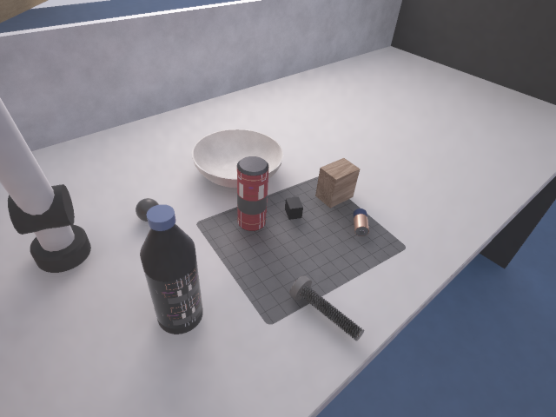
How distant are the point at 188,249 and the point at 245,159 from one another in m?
0.225

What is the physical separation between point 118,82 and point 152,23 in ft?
0.508

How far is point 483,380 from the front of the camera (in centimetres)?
119.7

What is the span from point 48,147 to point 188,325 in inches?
23.45

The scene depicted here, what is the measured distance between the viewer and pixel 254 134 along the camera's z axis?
848 mm

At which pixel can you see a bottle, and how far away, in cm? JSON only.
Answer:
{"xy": [171, 272], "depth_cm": 43.4}

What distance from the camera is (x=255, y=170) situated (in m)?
0.598

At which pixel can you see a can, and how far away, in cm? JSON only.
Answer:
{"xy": [252, 193], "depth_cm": 61.9}

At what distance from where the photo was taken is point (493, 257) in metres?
1.578

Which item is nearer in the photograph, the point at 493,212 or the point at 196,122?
the point at 493,212

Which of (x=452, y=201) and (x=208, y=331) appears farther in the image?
(x=452, y=201)

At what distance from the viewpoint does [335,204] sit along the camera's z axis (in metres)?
0.751

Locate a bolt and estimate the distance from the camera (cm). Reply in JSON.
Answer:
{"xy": [323, 307], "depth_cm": 54.1}

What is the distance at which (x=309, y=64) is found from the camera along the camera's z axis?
1277mm

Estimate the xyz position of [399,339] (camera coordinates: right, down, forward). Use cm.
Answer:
(41.9, 45.2, 128.7)

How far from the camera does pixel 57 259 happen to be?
1.862ft

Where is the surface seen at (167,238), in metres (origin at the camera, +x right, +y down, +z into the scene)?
(-0.125, 0.034, 0.421)

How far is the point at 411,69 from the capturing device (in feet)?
4.453

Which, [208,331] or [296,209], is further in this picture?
[296,209]

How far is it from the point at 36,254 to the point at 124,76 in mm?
490

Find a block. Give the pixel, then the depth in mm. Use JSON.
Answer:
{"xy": [337, 182], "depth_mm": 708}
